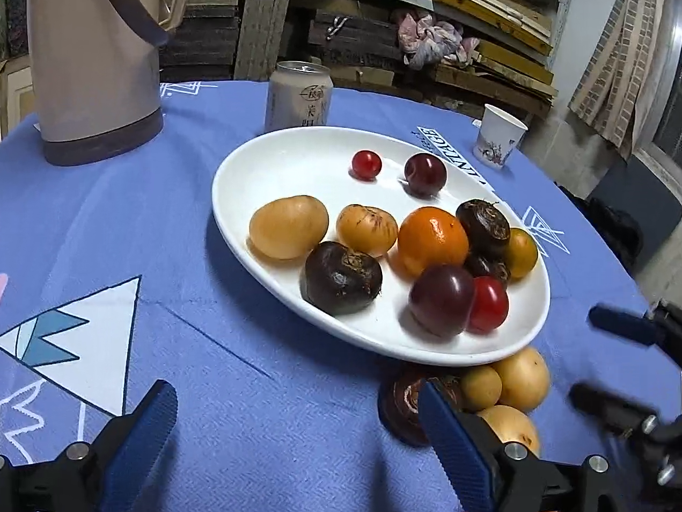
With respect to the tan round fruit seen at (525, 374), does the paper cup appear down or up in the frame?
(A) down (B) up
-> B
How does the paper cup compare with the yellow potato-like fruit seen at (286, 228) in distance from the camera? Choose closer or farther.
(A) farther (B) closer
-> A
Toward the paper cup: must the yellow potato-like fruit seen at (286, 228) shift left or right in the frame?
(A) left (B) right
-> B
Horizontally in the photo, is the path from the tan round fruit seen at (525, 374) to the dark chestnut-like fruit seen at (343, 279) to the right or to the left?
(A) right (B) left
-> B
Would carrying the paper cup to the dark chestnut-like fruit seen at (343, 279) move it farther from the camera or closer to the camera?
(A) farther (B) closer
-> B
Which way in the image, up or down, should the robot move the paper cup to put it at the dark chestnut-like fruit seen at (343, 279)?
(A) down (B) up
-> A
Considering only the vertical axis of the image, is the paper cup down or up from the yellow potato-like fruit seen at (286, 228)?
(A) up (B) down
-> A
